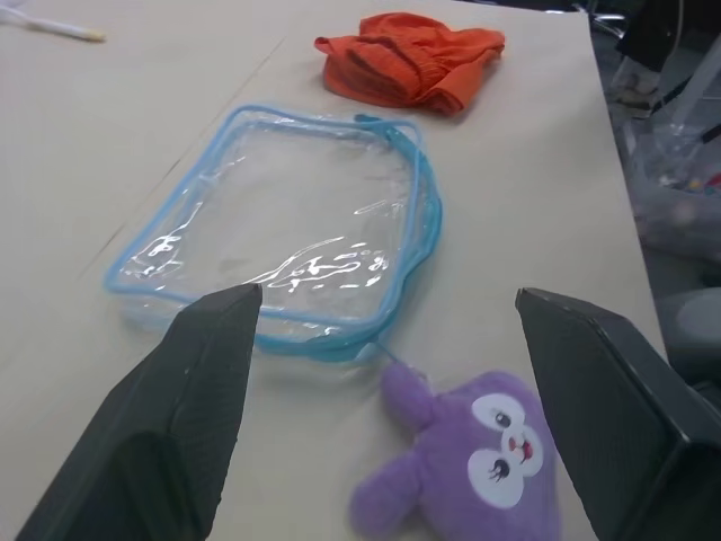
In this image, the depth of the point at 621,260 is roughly 35.8 cm.
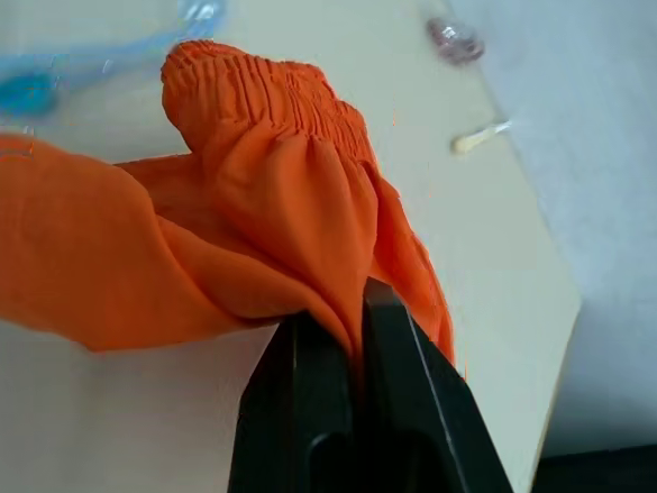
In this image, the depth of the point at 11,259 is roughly 7.4 cm.
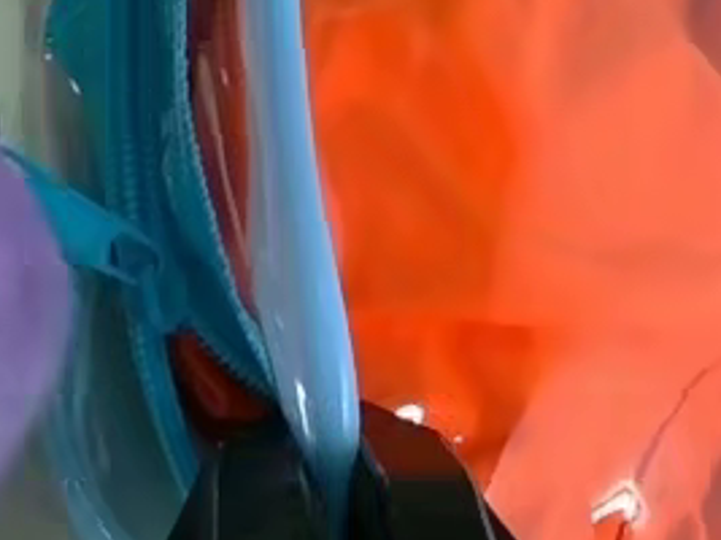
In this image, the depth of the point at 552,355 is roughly 15.4 cm.
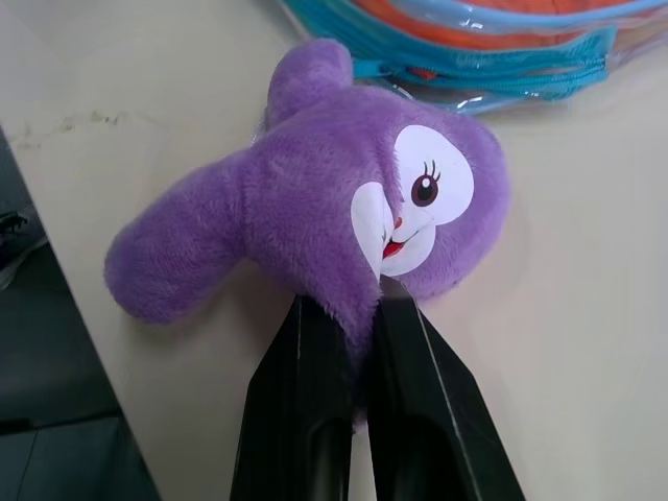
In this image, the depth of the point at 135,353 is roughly 12.4 cm.
